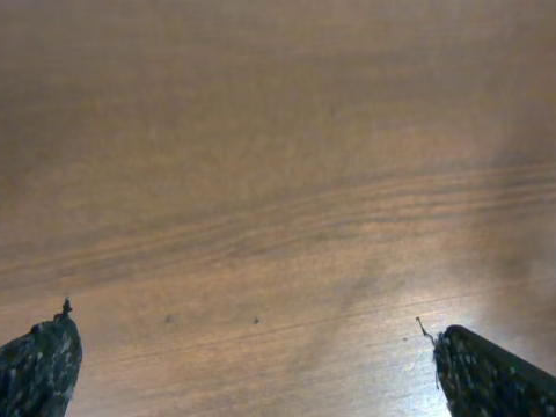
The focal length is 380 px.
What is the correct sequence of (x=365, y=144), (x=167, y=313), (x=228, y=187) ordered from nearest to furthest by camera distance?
(x=167, y=313)
(x=228, y=187)
(x=365, y=144)

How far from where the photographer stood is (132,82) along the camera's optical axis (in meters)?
0.323

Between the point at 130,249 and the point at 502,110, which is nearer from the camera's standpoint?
the point at 130,249

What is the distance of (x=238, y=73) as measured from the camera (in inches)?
13.26

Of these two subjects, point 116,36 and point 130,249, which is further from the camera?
point 116,36

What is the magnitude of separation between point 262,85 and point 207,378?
249 mm

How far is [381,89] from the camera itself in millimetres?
351

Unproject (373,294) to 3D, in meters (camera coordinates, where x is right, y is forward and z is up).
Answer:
(0.079, 0.312, -0.071)

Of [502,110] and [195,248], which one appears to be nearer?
[195,248]

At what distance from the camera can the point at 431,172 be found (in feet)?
1.116

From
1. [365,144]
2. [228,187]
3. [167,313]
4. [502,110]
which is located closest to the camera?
[167,313]

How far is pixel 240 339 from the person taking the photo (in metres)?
0.293

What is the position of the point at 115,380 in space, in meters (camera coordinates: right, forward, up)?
(-0.122, 0.276, -0.129)

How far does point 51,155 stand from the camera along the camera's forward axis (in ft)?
0.993

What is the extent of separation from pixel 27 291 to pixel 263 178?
8.04 inches

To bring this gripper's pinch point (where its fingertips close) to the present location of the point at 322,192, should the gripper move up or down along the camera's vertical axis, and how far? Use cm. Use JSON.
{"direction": "up", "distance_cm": 4.7}

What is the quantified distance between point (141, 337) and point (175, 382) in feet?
0.140

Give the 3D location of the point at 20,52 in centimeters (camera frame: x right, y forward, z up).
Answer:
(-22.3, 31.7, 13.5)

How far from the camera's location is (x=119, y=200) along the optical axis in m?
0.302

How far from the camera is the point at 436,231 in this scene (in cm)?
32.9

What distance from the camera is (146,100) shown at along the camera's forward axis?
32.2cm

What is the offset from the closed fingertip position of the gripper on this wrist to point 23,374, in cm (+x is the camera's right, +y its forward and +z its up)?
(-4.7, -2.3, 0.1)

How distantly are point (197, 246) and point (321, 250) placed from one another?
0.334ft

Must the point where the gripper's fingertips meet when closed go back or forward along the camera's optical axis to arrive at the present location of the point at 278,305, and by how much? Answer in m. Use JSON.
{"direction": "forward", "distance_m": 0.206}

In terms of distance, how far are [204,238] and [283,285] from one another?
75 millimetres

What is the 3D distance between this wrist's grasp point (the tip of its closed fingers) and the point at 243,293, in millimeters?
209

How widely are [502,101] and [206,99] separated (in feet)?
0.918
